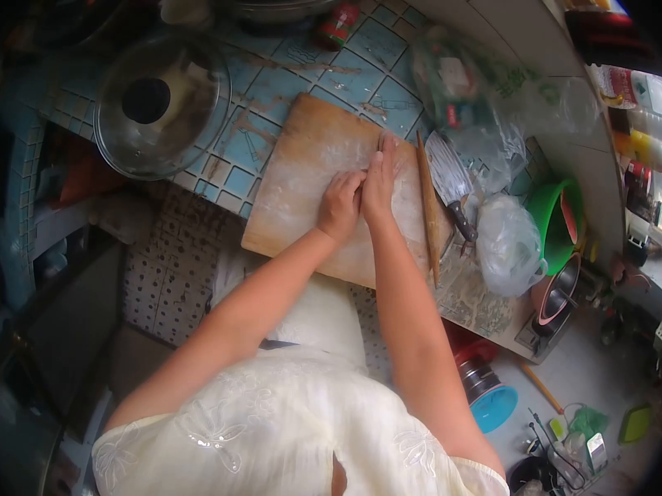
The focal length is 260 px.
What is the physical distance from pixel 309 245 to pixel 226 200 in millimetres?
190

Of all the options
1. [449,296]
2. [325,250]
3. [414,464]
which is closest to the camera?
[414,464]

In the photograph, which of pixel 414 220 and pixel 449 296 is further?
pixel 449 296

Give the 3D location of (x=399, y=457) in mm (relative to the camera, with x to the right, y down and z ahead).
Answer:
(63, 184, 162)

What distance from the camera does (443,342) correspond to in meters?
0.306

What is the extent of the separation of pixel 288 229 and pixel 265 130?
183 millimetres

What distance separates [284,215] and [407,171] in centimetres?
24.5

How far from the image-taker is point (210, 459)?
0.121 meters

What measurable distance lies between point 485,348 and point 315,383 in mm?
1493

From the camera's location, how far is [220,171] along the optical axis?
41.4cm

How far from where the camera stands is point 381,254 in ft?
1.228

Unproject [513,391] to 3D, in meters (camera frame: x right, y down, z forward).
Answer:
(1.161, 0.881, 1.099)

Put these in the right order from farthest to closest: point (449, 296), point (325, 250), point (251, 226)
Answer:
point (449, 296) > point (251, 226) > point (325, 250)

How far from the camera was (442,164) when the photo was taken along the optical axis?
0.458 meters

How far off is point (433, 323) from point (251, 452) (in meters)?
0.272

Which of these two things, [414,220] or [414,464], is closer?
[414,464]

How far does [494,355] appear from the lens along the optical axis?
1.255 metres

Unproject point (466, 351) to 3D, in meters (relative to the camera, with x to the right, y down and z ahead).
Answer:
(0.809, 0.604, 1.270)

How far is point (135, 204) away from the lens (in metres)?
0.888

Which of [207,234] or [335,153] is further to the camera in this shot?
[207,234]

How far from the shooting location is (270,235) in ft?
1.472

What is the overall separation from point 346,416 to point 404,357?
0.452 ft

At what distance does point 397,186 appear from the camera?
45.7cm
